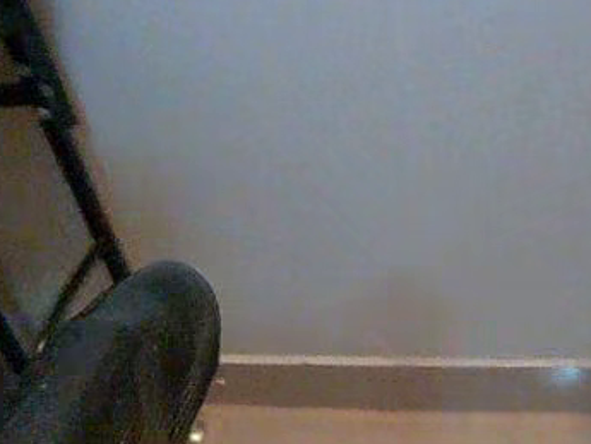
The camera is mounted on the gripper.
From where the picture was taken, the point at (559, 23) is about 615 mm away.
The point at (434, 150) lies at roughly 723 mm from the camera.
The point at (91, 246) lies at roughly 854 mm from the camera.
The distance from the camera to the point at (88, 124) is 811 mm.
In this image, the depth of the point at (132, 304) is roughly 85 mm.
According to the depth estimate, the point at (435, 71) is 673 mm from the camera.
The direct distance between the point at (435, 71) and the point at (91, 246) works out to 451 mm.
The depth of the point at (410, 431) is 931 mm.
